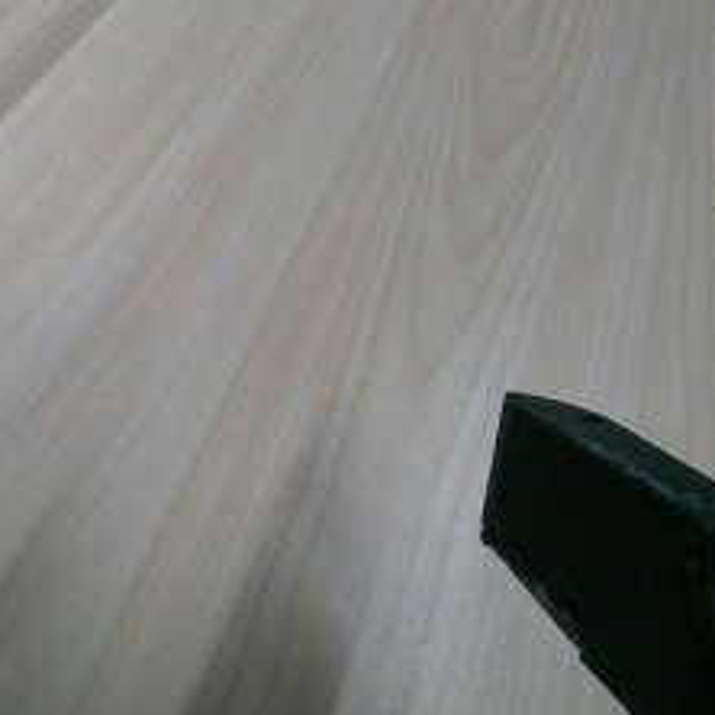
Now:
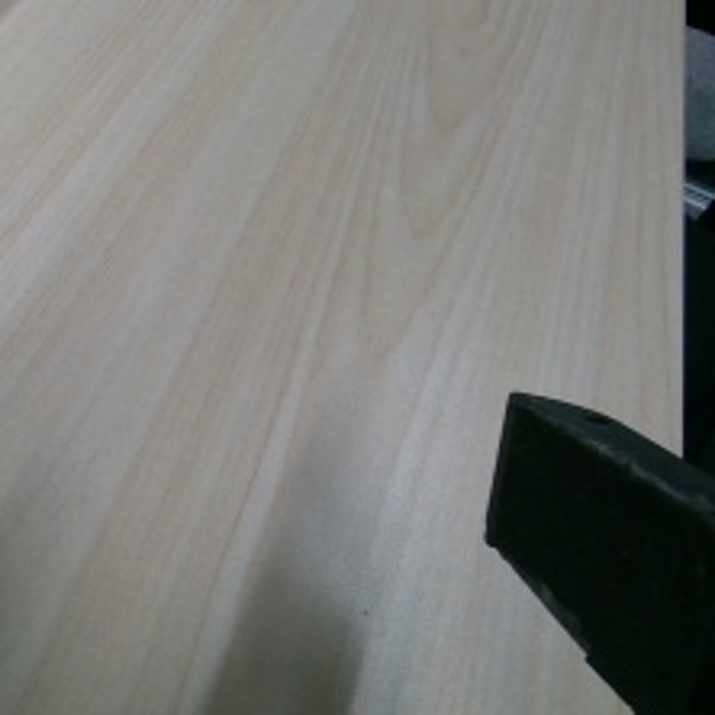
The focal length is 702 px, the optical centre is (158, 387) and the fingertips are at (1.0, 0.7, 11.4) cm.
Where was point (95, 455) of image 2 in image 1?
[153, 463]
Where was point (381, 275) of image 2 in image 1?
[427, 297]
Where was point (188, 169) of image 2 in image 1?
[241, 193]
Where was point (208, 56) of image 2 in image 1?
[260, 85]
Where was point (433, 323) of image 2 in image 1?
[478, 344]
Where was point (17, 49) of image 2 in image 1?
[81, 81]
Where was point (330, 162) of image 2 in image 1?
[377, 187]
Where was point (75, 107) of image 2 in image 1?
[135, 135]
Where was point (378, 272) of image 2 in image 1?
[424, 294]
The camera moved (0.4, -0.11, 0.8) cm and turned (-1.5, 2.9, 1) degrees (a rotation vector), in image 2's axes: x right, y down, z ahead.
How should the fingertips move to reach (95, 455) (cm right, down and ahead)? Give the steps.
In image 1: (153, 463)
Lens distortion: small
Corrected for the turn = (153, 463) rotated by (1.5, -2.9, -1) degrees = (119, 445)
Disparity in x = 119 - 95 = 24 px
Pixels from centre = 119 - 158 = -39 px
Depth = (focal length * move right - pixels from centre * move ahead) / disparity = (702 * 0.4 - (-39) * 0.8) / 24 = (280.8 - (-31.2)) / 24 = 312 / 24 = 13.0 cm
Right of the camera = (x - centre x) * depth / focal length = (95 - 158) * 13.0 / 702 = -1.2 cm
Down from the camera = (y - centre y) * depth / focal length = (455 - 387) * 13.0 / 702 = 1.3 cm
Offset = (right, down, depth) - fingertips = (-1.2, 1.3, 13.0) - (1.0, 0.7, 11.4) = (-2.2, 0.6, 1.6) cm
Would closing now pinch that exact spot? maybe
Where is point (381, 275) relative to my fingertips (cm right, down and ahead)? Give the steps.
In image 1: (427, 297)
Lens distortion: small
Corrected for the turn = (427, 297) rotated by (1.5, -2.9, -1) degrees = (386, 276)
Disparity in x = 386 - 381 = 5 px, too small to triangulate
Depth ≈ 16.0 cm
Right of the camera = (x - centre x) * depth / focal length = (381 - 158) * 16.0 / 702 = 5.1 cm
Down from the camera = (y - centre y) * depth / focal length = (275 - 387) * 16.0 / 702 = -2.6 cm
Offset = (right, down, depth) - fingertips = (5.1, -2.6, 16.0) - (1.0, 0.7, 11.4) = (4.1, -3.3, 4.6) cm
Would closing now pinch that exact spot? no
